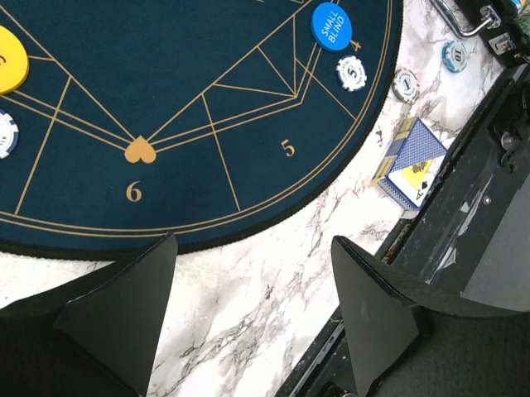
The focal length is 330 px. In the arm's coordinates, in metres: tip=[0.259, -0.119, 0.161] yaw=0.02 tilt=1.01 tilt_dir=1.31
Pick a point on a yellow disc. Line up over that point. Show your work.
Yellow disc: pixel (13, 57)
Going straight down, the gripper lands at: (192, 235)
Offset right in the picture ≈ -0.130 m
Offset up in the picture ≈ 0.126 m
Picture right, in the arm's axes = (cos(yaw), sin(yaw)) = (cos(0.02), sin(0.02)) = (1.000, 0.020)
Picture up, in the arm's axes = (-sin(yaw), cos(yaw)) = (-0.020, 1.000)
Move = offset right * picture right + offset up * picture up = -0.130 * (1.000, 0.020) + 0.126 * (-0.020, 1.000) = (-0.133, 0.123) m
Goal = tip + move = (0.259, -0.119) + (-0.133, 0.123) = (0.126, 0.004) m
Length of the move = sqrt((-0.133)^2 + 0.123^2) = 0.181 m
Lined up to begin with (within 0.02 m)? 0.181 >= 0.02, so no
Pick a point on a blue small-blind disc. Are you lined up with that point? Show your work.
Blue small-blind disc: pixel (330, 21)
Going straight down, the gripper lands at: (192, 235)
Offset right in the picture ≈ 0.135 m
Offset up in the picture ≈ 0.223 m
Picture right, in the arm's axes = (cos(yaw), sin(yaw)) = (cos(0.02), sin(0.02)) = (1.000, 0.020)
Picture up, in the arm's axes = (-sin(yaw), cos(yaw)) = (-0.020, 1.000)
Move = offset right * picture right + offset up * picture up = 0.135 * (1.000, 0.020) + 0.223 * (-0.020, 1.000) = (0.131, 0.226) m
Goal = tip + move = (0.259, -0.119) + (0.131, 0.226) = (0.390, 0.107) m
Length of the move = sqrt(0.131^2 + 0.226^2) = 0.261 m
Lined up (within 0.02 m)? 0.261 >= 0.02, so no
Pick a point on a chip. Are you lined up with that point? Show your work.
Chip: pixel (350, 69)
Going straight down, the gripper lands at: (192, 235)
Offset right in the picture ≈ 0.166 m
Offset up in the picture ≈ 0.180 m
Picture right, in the arm's axes = (cos(yaw), sin(yaw)) = (cos(0.02), sin(0.02)) = (1.000, 0.020)
Picture up, in the arm's axes = (-sin(yaw), cos(yaw)) = (-0.020, 1.000)
Move = offset right * picture right + offset up * picture up = 0.166 * (1.000, 0.020) + 0.180 * (-0.020, 1.000) = (0.162, 0.183) m
Goal = tip + move = (0.259, -0.119) + (0.162, 0.183) = (0.421, 0.064) m
Length of the move = sqrt(0.162^2 + 0.183^2) = 0.244 m
Lined up (within 0.02 m)? 0.244 >= 0.02, so no
